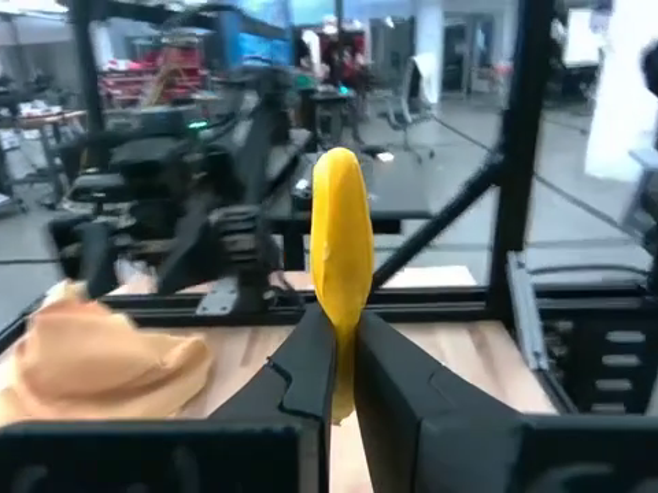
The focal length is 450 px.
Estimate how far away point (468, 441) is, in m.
0.04
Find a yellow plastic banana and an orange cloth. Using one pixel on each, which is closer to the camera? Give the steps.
Yellow plastic banana: pixel (342, 234), depth: about 9.2 cm
Orange cloth: pixel (98, 370), depth: about 53.9 cm
Compare the depths: 9.2 < 53.9
Answer: yellow plastic banana
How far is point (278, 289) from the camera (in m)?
0.72
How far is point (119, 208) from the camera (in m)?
0.37
